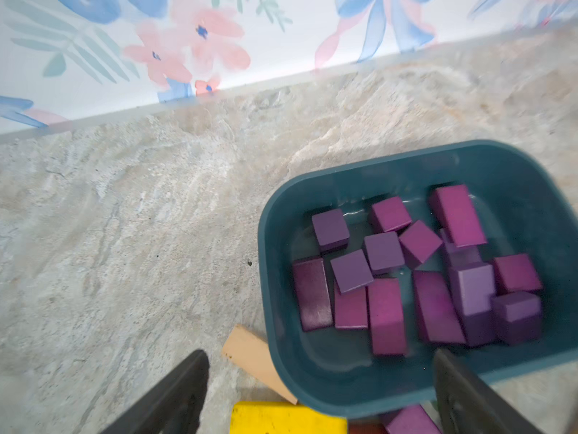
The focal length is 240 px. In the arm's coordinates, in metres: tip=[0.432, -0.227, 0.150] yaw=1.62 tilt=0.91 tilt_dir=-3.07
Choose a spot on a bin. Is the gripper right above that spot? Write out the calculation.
Bin: pixel (524, 176)
Going straight down, the gripper lands at: (327, 349)
Offset right in the picture ≈ 0.172 m
Offset up in the picture ≈ 0.126 m
Picture right, in the arm's axes = (cos(yaw), sin(yaw)) = (cos(1.62), sin(1.62)) = (-0.049, 0.999)
Picture up, in the arm's axes = (-sin(yaw), cos(yaw)) = (-0.999, -0.049)
Move = offset right × picture right + offset up × picture up = 0.172 × (-0.049, 0.999) + 0.126 × (-0.999, -0.049) = (-0.134, 0.166) m
New position = tip + move = (0.432, -0.227) + (-0.134, 0.166) = (0.298, -0.061) m
Distance to move = √((-0.134)² + 0.166²) = 0.213 m
Lined up (within 0.02 m)? 0.213 ≥ 0.02, so no
